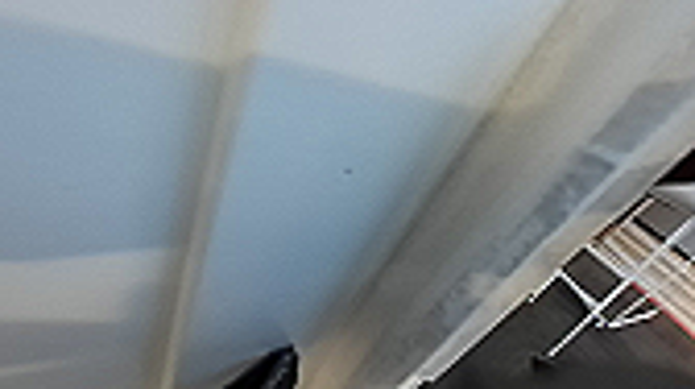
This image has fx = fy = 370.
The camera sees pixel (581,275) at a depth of 195.3 cm.
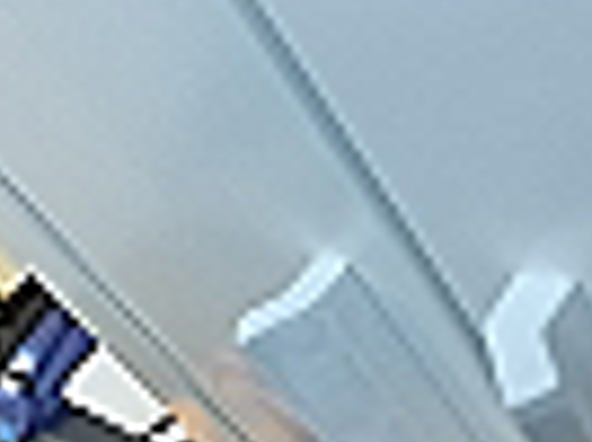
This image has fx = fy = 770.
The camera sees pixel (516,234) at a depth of 13.9 cm.
